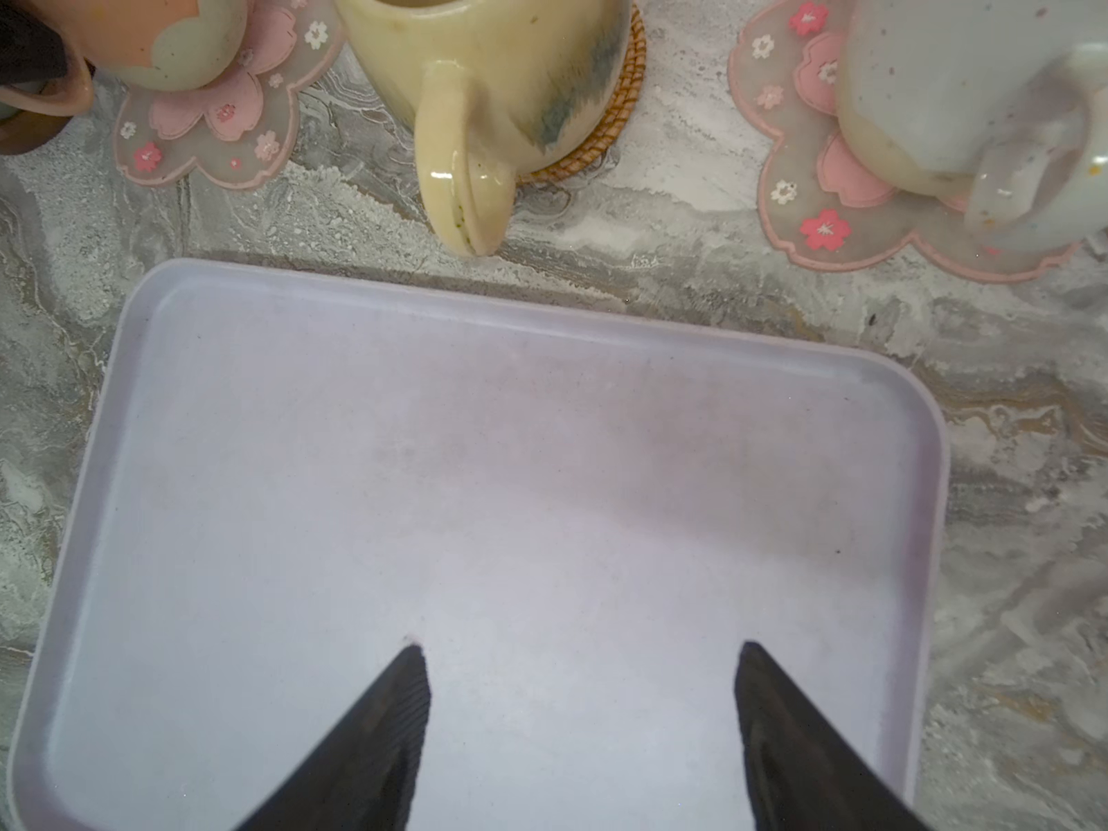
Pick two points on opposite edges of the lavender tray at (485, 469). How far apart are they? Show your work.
Physical size ~ 38.7 cm
Opposite edges: (63, 540), (929, 630)
Size in pixels = sqrt((929 - 63)**2 + (630 - 540)**2) = 871 px
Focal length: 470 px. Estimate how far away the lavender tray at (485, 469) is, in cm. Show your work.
Depth = focal length * physical size / size in pixels = 470 * 38.7 / 871 = 20.9 cm
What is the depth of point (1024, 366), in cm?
17.8
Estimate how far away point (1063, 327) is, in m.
0.18
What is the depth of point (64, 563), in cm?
23.3
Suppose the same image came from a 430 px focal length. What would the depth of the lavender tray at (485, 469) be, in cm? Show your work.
Depth = focal length * physical size / size in pixels = 430 * 38.7 / 871 = 19.1 cm
